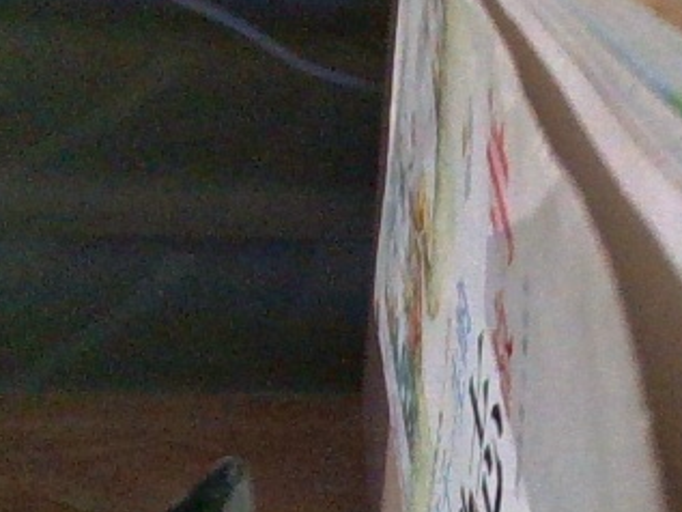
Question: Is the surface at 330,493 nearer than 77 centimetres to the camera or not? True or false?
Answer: True.

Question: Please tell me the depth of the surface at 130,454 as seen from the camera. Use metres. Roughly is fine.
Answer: Maybe 0.45 metres.

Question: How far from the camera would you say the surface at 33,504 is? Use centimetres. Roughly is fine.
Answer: Estimated at 41 centimetres.

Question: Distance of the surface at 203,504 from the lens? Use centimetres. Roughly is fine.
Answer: Somewhere near 9 centimetres.

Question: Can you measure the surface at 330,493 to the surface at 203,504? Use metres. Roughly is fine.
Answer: Approximately 0.35 metres.

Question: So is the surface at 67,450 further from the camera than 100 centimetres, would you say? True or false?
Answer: False.

